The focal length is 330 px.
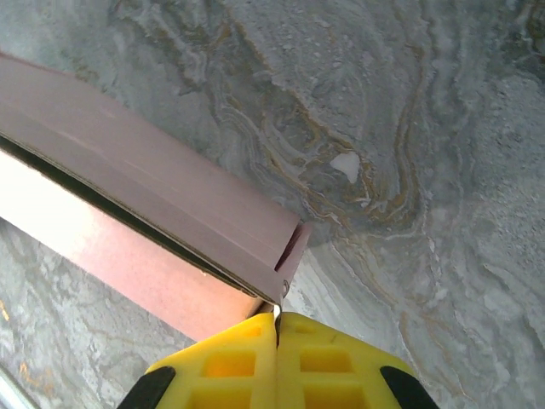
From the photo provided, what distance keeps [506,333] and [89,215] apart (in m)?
0.246

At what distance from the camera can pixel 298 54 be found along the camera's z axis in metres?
0.238

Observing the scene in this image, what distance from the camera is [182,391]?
0.057 meters

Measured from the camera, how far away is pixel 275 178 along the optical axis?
23.7 cm

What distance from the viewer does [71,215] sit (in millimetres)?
99

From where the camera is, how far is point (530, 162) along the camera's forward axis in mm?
213

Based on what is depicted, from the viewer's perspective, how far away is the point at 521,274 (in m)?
0.211

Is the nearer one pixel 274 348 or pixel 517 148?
pixel 274 348

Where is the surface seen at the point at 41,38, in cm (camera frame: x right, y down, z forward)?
(-19.0, -13.6, 26.9)

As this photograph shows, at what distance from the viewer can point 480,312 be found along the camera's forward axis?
21.3cm

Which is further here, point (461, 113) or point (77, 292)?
point (77, 292)

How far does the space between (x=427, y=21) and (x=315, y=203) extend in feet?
0.482

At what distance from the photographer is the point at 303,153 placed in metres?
0.235

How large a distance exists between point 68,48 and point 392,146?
0.867 ft

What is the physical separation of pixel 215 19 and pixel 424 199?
0.200m

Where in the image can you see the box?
[154, 213]

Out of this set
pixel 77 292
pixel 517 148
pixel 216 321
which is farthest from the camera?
pixel 77 292

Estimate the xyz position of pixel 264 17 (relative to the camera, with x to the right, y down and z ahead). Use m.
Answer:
(-0.007, -0.138, 0.243)
